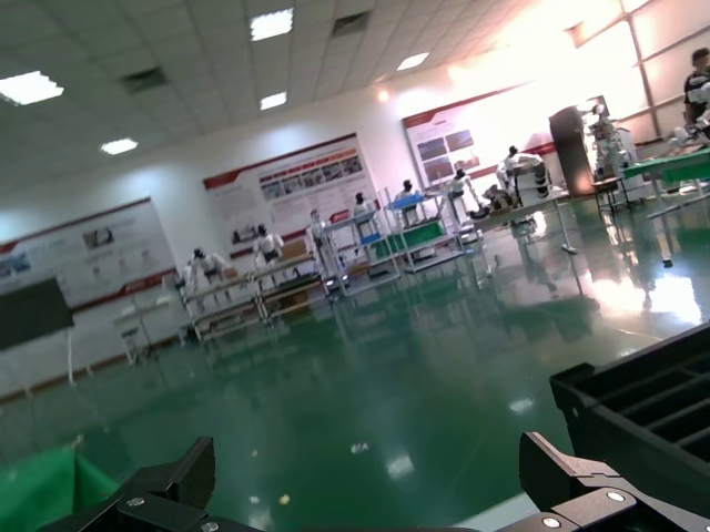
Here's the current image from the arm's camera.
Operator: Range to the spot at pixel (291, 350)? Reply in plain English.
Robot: Measured from the camera, the spot at pixel (291, 350) is 4564 millimetres away.
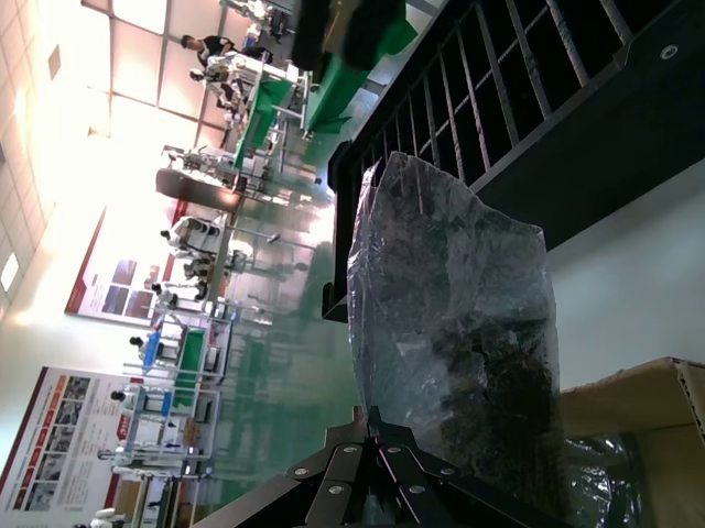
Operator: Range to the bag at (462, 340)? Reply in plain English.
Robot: Measured from the camera, the bag at (462, 340) is 185 millimetres away.
